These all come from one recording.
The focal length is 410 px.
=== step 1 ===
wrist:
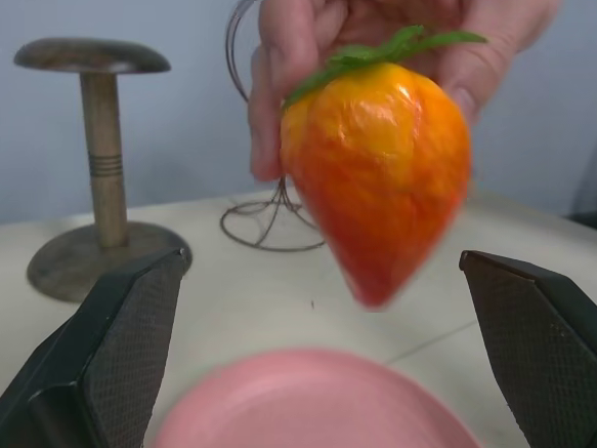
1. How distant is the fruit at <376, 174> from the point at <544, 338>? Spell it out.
Five centimetres
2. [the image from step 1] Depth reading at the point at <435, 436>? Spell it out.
Twenty-six centimetres
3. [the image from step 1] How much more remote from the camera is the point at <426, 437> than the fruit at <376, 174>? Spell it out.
Seventeen centimetres
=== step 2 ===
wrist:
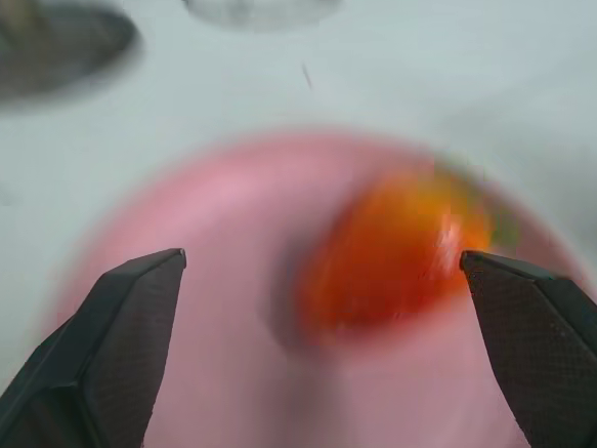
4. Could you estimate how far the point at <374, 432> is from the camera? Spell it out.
Fourteen centimetres
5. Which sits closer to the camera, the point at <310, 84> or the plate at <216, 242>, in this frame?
The plate at <216, 242>
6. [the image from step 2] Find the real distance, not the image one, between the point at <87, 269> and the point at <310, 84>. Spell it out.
Twenty-one centimetres
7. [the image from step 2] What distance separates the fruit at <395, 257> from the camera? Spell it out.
Fifteen centimetres
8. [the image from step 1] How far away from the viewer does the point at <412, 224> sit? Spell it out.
Ten centimetres
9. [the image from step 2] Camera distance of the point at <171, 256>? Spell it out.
Nine centimetres
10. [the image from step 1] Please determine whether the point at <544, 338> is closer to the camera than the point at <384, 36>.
Yes
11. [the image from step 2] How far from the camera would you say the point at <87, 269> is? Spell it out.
Sixteen centimetres
